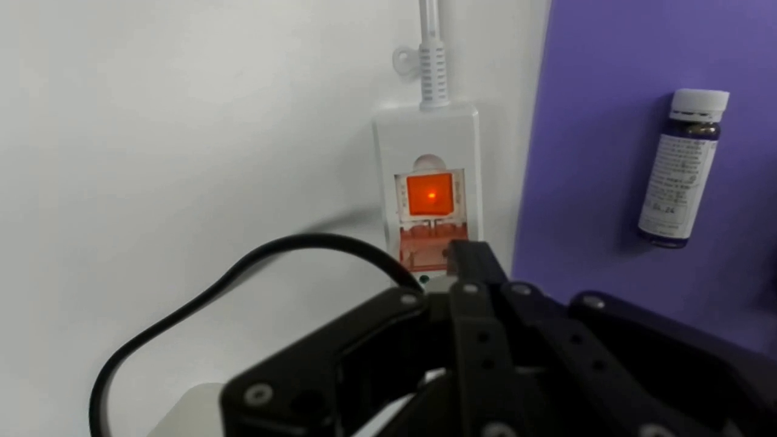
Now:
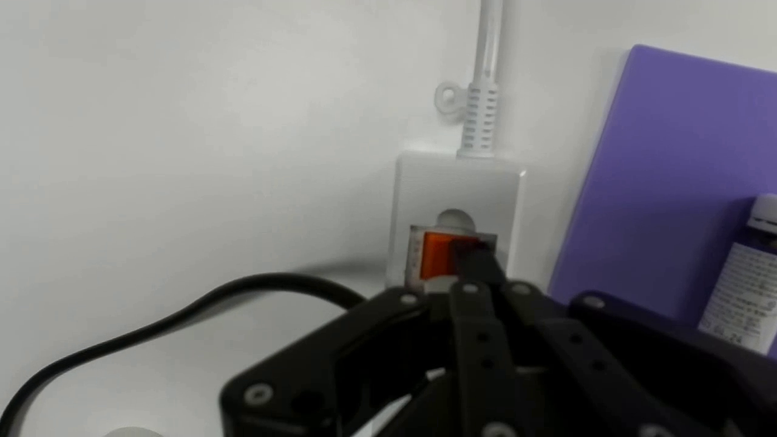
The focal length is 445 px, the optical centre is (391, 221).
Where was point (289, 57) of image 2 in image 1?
[260, 48]
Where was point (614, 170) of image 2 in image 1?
[554, 93]
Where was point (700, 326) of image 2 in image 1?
[644, 207]
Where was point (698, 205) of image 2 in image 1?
[628, 108]
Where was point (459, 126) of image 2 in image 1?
[417, 81]
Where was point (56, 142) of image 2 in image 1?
[74, 163]
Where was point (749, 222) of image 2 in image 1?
[670, 115]
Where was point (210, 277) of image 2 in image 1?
[236, 250]
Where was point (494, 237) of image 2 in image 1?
[462, 170]
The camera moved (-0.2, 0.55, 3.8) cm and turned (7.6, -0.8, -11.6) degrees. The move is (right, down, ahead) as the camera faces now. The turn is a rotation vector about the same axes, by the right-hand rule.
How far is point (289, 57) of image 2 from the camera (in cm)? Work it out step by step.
In image 1: (260, 48)
Lens distortion: small
With the camera's turn undone = (260, 48) rotated by (-7.6, 0.8, 11.6) degrees = (302, 92)
Disparity in y = 92 − 57 = 35 px
Pixels from centre = 92 − 221 = -129 px
Depth = (focal length × move down − pixels from centre × move ahead) ÷ disparity = (445 × 0.55 − (-129) × 3.8) ÷ 35 = (244.75 − (-490.2)) ÷ 35 = 734.95 ÷ 35 = 21.0 cm
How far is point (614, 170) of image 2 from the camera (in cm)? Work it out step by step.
In image 1: (554, 93)
Lens distortion: small
With the camera's turn undone = (554, 93) rotated by (-7.6, 0.8, 11.6) degrees = (573, 189)
Disparity in x = 573 − 614 = -41 px
Pixels from centre = 573 − 391 = 182 px
Depth = (focal length × move right − pixels from centre × move ahead) ÷ disparity = (445 × (-0.2) − 182 × 3.8) ÷ (-41) = (-89 − 691.6) ÷ (-41) = -780.6 ÷ (-41) = 19.0 cm
